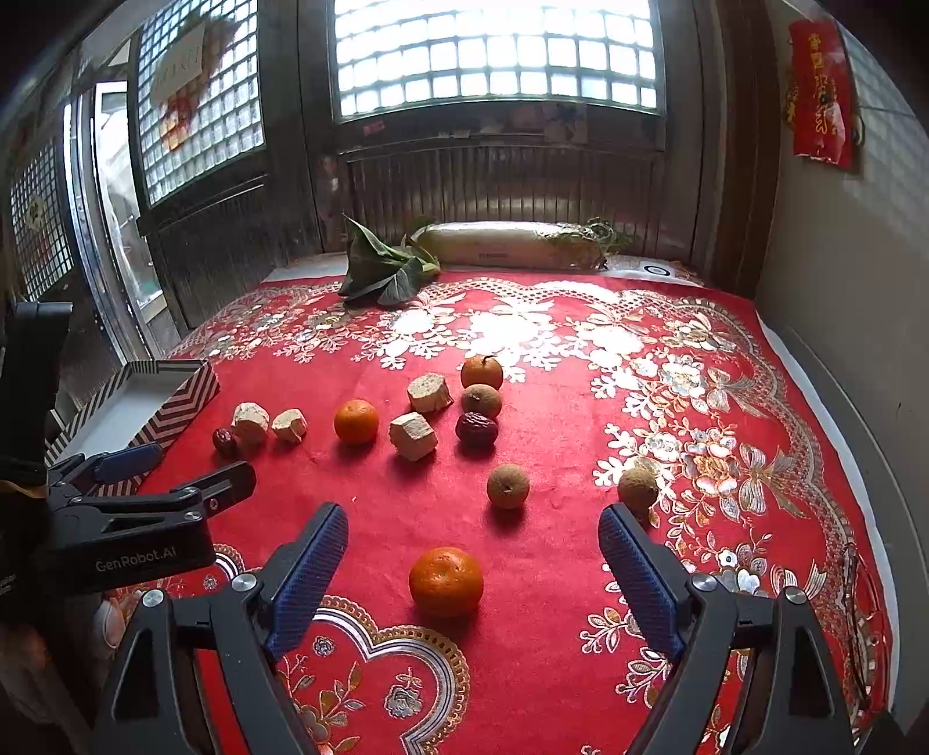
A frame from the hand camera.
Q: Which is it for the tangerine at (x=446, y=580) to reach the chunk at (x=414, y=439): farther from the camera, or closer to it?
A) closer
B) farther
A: B)
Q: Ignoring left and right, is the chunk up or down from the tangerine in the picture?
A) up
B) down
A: A)
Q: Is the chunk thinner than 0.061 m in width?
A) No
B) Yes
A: B)
